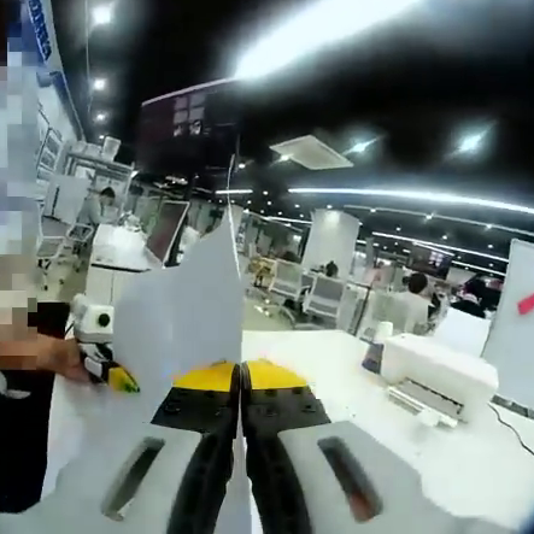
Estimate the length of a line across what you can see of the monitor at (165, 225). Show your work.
True span ≈ 22.5 cm
Edge pixels: (153, 255), (177, 201)
Apparent span = √((177 − 153)² + (255 − 201)²) = 59 px
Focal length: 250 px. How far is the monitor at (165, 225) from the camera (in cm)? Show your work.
Depth = focal length × true span ÷ apparent span = 250 × 22.5 ÷ 59 = 95.3 cm
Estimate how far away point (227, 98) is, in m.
0.744
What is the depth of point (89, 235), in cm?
333.4
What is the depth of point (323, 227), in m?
5.299
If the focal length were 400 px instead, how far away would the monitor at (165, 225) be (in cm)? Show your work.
Depth = focal length × true span ÷ apparent span = 400 × 22.5 ÷ 59 = 152.5 cm
